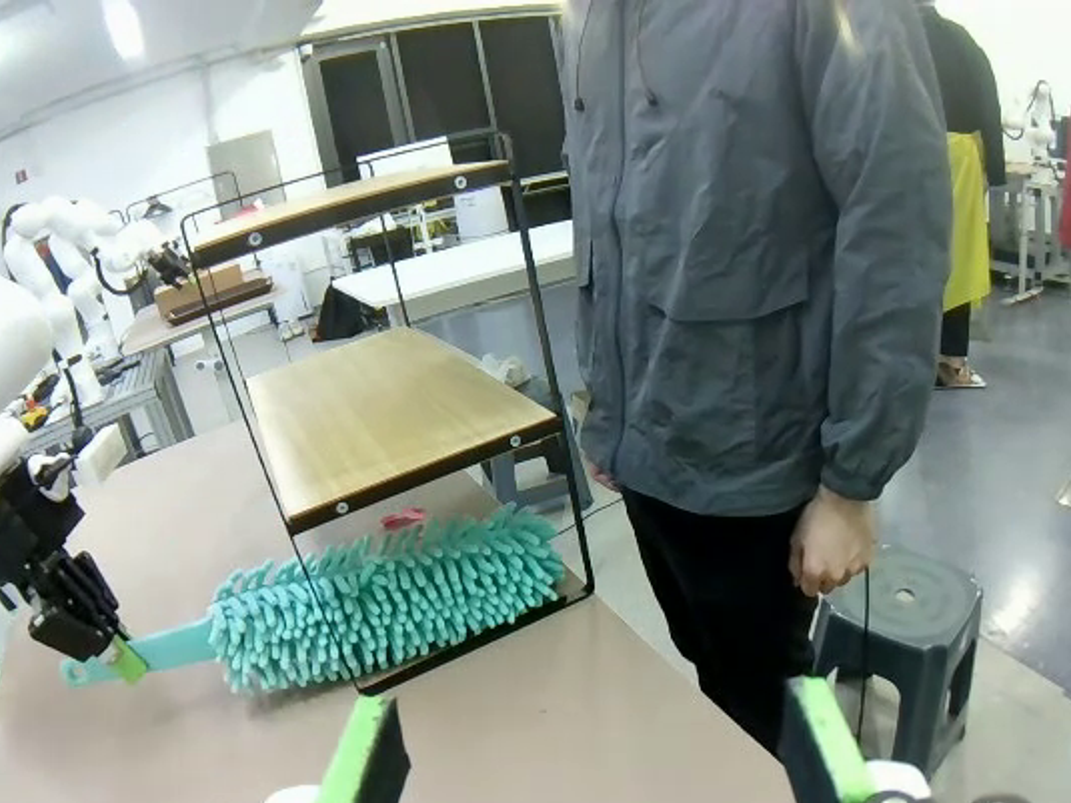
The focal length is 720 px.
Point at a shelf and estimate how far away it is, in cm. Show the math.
Position in the image: (395, 411)
Edges: (265, 460), (492, 374)
Apparent size = √((492 − 265)² + (460 − 374)²) = 243 px
Actual size ≈ 20.3 cm
Distance from the camera = focal length × actual size ÷ apparent size = 720 × 20.3 ÷ 243 = 60.1 cm
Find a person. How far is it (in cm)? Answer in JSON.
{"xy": [763, 259], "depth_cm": 57.5}
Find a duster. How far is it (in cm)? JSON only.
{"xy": [395, 591], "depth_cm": 54.6}
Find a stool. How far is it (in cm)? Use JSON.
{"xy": [901, 611], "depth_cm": 111.1}
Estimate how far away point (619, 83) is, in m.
0.60
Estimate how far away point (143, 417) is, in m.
2.51
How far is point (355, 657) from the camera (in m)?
0.54
